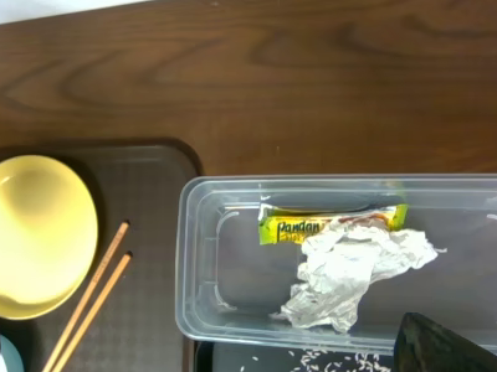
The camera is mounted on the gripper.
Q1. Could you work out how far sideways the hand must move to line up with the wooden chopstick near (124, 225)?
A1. 7.7 centimeters to the left.

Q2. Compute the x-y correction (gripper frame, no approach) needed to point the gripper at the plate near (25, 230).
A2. 20.0 centimeters to the left, then 16.1 centimeters down.

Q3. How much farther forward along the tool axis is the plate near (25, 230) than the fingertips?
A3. 34.7 centimeters.

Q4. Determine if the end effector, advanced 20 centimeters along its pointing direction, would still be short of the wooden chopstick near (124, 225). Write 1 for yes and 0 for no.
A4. 1

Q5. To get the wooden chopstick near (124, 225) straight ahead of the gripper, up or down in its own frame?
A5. Down.

